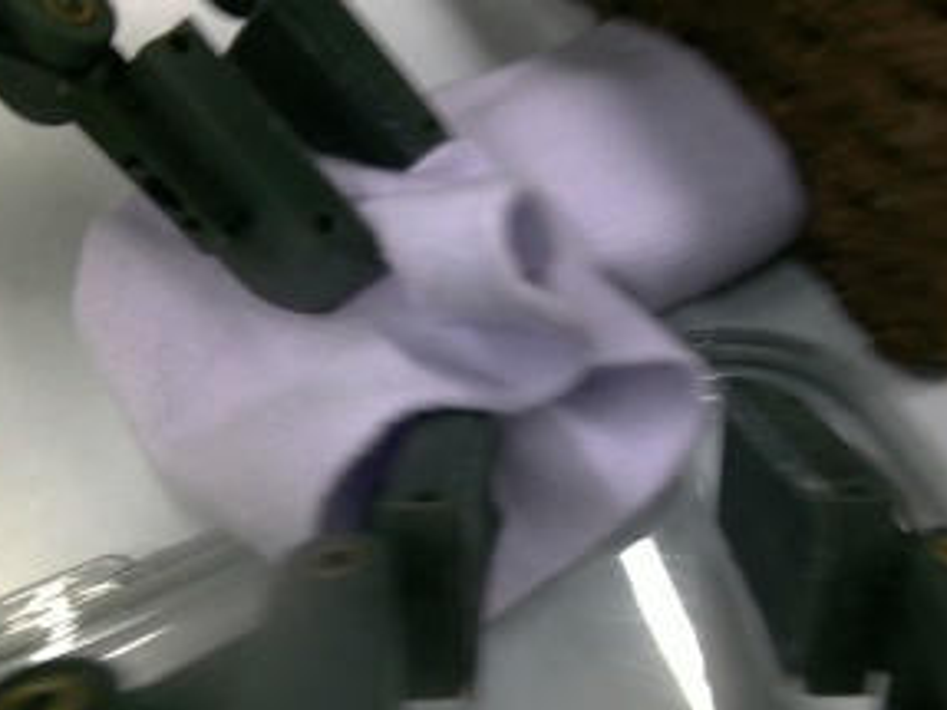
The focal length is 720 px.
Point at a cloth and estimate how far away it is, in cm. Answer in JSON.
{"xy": [259, 364], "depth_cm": 10.8}
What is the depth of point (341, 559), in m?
0.067
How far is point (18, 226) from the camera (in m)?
0.166
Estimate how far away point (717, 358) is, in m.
0.129
